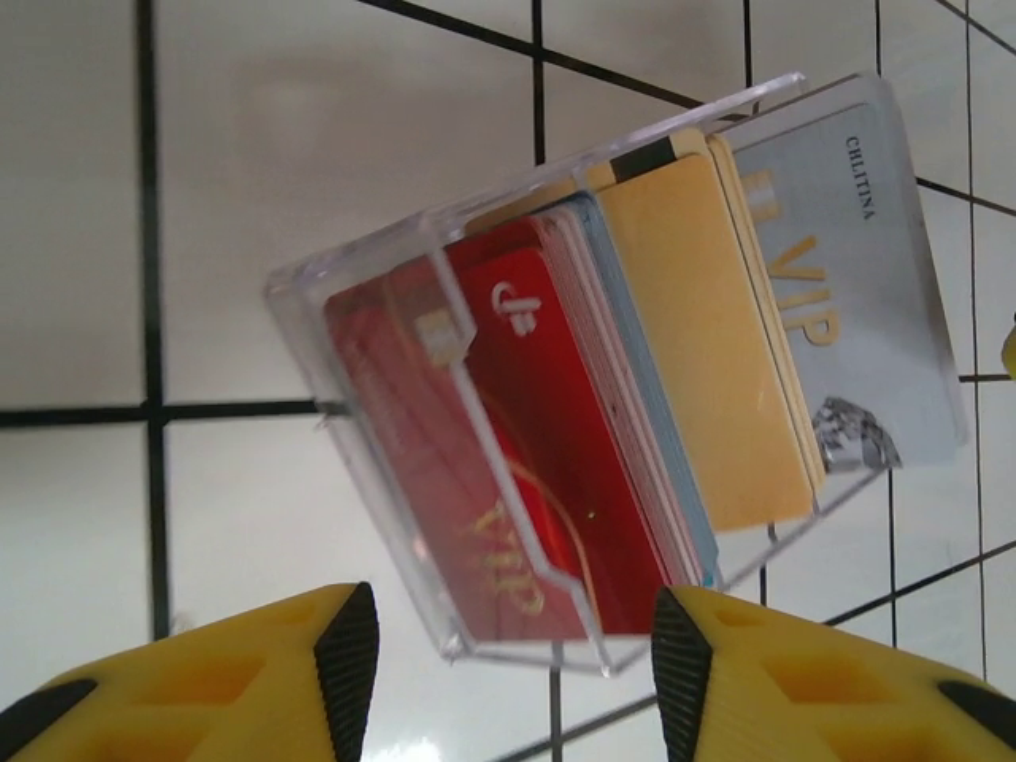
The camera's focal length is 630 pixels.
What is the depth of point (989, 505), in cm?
35.4
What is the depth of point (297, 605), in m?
0.082
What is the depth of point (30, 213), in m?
0.116
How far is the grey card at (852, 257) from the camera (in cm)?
14.8
